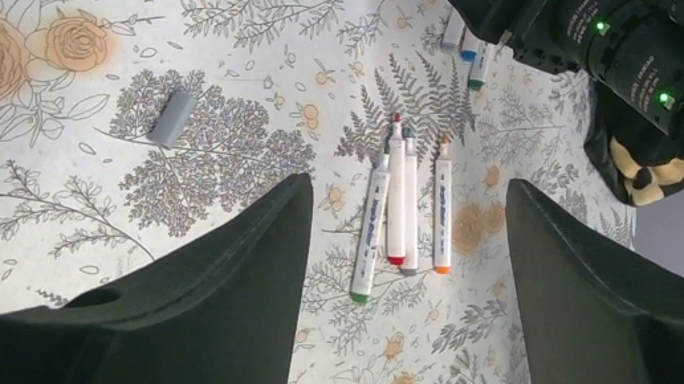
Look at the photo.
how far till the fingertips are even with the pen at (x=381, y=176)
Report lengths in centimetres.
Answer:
Approximately 14.7 cm.
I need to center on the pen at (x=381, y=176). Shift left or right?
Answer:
Left.
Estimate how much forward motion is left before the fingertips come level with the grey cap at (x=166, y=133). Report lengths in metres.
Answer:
Approximately 0.103 m.
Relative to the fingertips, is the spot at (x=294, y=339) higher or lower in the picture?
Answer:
Lower.
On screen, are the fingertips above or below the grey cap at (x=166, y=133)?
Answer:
Below.
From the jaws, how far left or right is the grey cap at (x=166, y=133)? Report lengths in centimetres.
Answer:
Left 13.1 cm.
